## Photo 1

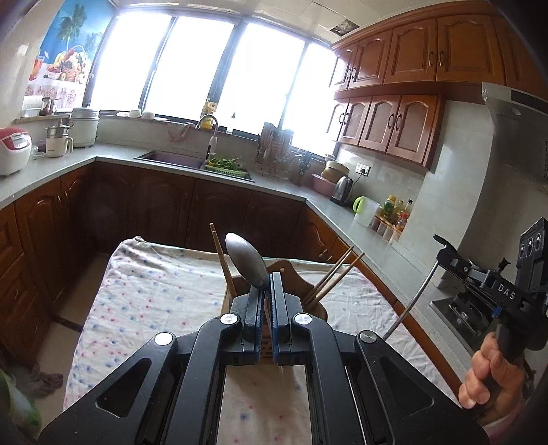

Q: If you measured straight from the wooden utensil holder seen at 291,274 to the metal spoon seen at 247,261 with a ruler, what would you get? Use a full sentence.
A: The Euclidean distance from the wooden utensil holder seen at 291,274 to the metal spoon seen at 247,261 measures 21.8 cm.
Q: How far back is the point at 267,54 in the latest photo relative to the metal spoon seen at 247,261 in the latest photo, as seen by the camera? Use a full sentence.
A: The offset in depth of the point at 267,54 in the latest photo relative to the metal spoon seen at 247,261 in the latest photo is 141.3 cm.
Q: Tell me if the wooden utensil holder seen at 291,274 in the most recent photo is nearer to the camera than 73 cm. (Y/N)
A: Y
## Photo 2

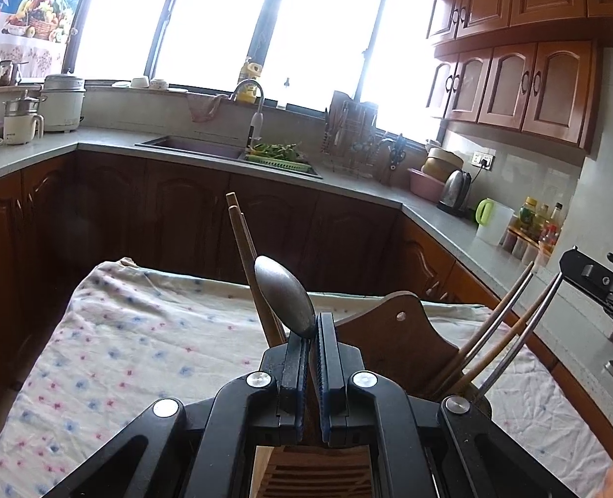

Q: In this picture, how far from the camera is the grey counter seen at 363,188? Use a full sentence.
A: The depth of the grey counter seen at 363,188 is 129.0 cm.
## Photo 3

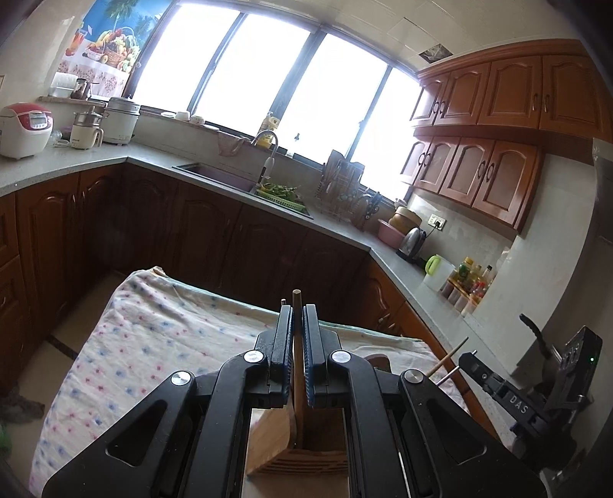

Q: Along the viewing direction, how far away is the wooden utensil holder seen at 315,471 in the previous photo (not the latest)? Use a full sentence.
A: The wooden utensil holder seen at 315,471 in the previous photo (not the latest) lies at roughly 14.8 cm from the camera.
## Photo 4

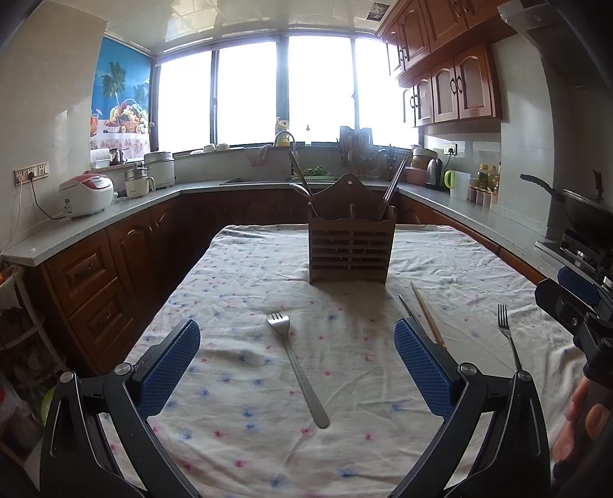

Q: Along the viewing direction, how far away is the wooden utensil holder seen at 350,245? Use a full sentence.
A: By my estimate, the wooden utensil holder seen at 350,245 is 38.5 cm from the camera.
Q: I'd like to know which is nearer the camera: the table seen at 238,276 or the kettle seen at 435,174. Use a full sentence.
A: Between the table seen at 238,276 and the kettle seen at 435,174, the one that comes first in depth is the table.
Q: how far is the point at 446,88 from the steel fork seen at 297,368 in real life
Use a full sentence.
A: The 3D distance between the steel fork seen at 297,368 and the point at 446,88 comes to 161.6 cm.
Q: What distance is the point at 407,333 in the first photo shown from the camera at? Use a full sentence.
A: The point at 407,333 in the first photo shown appears at a camera distance of 45.0 cm.
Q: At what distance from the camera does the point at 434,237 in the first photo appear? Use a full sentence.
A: The distance between the lens and the point at 434,237 in the first photo is 61.4 cm.
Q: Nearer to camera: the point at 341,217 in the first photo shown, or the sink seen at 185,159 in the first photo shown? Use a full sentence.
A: Between the sink seen at 185,159 in the first photo shown and the point at 341,217 in the first photo shown, the nearer to the camera turns out to be the point at 341,217 in the first photo shown.
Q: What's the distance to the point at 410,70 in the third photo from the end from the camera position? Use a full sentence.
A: The distance between the lens and the point at 410,70 in the third photo from the end is 165.8 cm.
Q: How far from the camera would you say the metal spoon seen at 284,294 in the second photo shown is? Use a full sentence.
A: The camera is separated from the metal spoon seen at 284,294 in the second photo shown by 10.4 cm.
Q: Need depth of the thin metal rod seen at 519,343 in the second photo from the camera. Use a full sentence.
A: From the lens, the thin metal rod seen at 519,343 in the second photo is about 15.3 cm away.
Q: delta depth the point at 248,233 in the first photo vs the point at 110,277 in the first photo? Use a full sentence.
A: The offset in depth of the point at 248,233 in the first photo relative to the point at 110,277 in the first photo is 105.1 cm.
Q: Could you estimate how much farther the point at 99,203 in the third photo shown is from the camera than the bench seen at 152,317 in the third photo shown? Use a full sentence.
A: The extra depth of the point at 99,203 in the third photo shown over the bench seen at 152,317 in the third photo shown is 52.5 cm.
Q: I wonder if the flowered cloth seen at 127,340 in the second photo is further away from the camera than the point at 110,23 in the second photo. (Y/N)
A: N
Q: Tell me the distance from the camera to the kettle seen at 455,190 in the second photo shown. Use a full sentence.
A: The kettle seen at 455,190 in the second photo shown appears at a camera distance of 131.0 cm.
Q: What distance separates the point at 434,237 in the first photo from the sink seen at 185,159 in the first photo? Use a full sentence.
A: Taking depth into account, the point at 434,237 in the first photo and the sink seen at 185,159 in the first photo are 162.9 cm apart.
